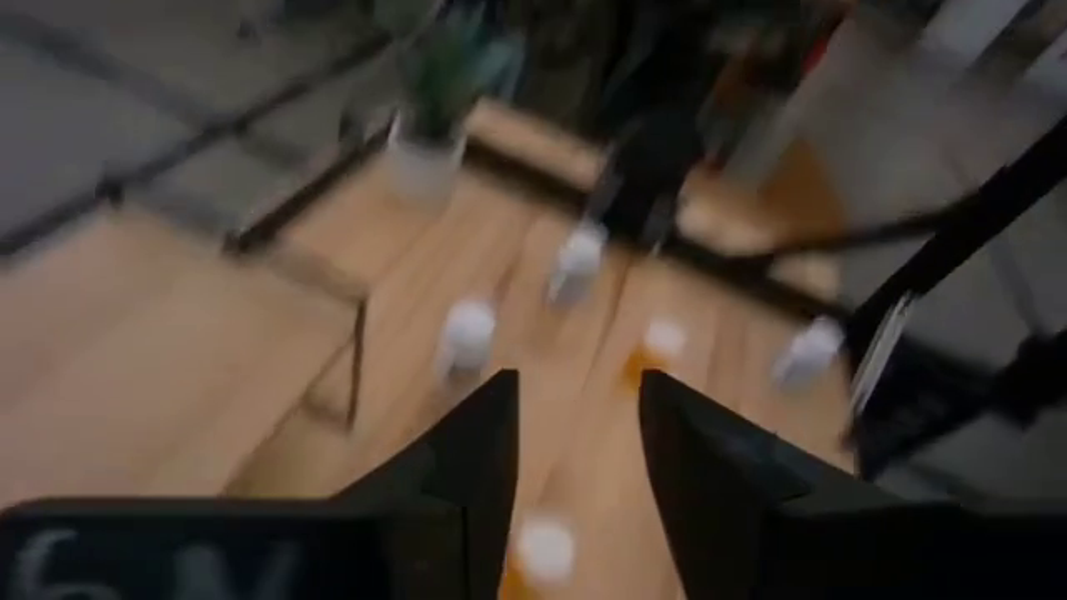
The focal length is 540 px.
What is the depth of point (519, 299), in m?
0.65
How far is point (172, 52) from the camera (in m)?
2.15
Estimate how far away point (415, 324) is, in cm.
58.3
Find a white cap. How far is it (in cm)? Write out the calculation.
Position in the image: (664, 335)
Edge pixels: (647, 329), (683, 347)
Span in pixels = √((683 - 647)² + (347 - 329)²) = 40 px
Physical span ≈ 4.6 cm
Distance = focal length · physical span / span in pixels = 540 · 4.6 / 40 = 62.1 cm
